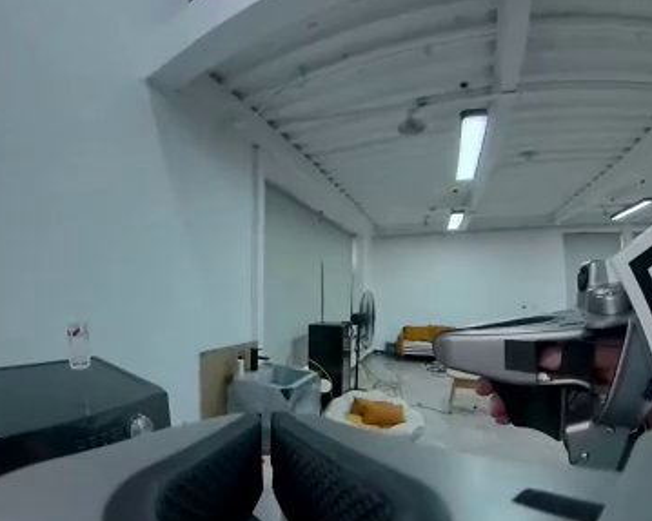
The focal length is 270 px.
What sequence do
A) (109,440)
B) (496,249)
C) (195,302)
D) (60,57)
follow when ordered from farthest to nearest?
(496,249) → (195,302) → (60,57) → (109,440)

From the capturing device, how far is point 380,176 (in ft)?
12.221

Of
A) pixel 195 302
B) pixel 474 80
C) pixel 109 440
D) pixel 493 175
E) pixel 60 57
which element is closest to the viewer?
pixel 109 440

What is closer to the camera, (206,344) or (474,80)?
(206,344)

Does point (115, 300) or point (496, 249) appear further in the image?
point (496, 249)

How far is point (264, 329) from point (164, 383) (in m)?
1.084

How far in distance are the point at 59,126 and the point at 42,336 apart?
0.993m

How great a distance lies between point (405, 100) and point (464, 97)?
484 millimetres

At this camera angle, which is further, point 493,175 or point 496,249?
point 496,249

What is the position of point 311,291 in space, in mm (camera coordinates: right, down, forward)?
(-188, 413, 3692)

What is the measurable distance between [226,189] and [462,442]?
124.13 inches

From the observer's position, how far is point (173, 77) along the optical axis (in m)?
1.374

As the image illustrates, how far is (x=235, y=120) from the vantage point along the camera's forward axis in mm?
2023

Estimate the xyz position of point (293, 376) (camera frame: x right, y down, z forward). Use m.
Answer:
(-0.227, 0.891, 1.997)

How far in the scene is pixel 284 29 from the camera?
4.817ft

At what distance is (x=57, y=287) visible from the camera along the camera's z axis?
2.742ft

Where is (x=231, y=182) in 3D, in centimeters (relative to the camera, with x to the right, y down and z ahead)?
(-73.6, -63.8, 207.5)

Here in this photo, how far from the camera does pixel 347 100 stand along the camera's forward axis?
86.30 inches

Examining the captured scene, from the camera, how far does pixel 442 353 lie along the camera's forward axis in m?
0.185

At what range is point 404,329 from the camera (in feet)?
18.826

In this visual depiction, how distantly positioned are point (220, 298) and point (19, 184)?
141.7cm

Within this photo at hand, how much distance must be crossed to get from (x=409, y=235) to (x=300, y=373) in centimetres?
476.8

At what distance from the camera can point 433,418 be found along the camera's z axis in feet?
9.402
